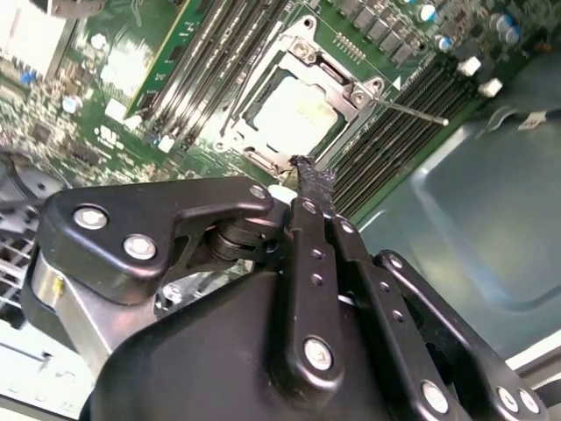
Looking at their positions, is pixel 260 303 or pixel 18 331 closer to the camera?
pixel 260 303

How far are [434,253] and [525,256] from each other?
0.155 ft

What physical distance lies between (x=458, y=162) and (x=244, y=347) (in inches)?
7.98

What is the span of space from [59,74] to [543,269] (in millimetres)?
278

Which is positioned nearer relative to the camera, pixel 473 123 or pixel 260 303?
pixel 260 303

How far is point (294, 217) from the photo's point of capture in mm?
110

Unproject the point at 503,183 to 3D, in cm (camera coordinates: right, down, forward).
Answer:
(11.8, -1.3, 18.1)

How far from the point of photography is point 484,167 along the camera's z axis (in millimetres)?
198

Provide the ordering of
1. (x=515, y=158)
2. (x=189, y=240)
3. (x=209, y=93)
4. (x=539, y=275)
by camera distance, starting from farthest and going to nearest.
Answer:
(x=209, y=93) > (x=515, y=158) > (x=539, y=275) > (x=189, y=240)

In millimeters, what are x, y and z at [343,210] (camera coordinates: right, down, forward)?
(48, 1, 262)

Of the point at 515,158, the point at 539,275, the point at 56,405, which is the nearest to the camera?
the point at 539,275

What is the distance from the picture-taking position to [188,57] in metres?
0.20

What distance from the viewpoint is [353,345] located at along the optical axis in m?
0.08

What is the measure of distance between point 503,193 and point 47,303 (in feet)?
0.65

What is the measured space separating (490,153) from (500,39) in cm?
6.7

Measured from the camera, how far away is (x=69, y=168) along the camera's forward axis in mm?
248

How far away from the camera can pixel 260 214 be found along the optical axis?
0.11m

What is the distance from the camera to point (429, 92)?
21.7cm

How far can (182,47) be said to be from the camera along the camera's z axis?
0.20 meters

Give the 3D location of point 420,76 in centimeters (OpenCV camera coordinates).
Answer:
(8.7, -8.1, 21.2)

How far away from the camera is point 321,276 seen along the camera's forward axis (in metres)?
0.09

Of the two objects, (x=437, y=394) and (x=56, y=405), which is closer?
(x=437, y=394)

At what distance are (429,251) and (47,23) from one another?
249 mm
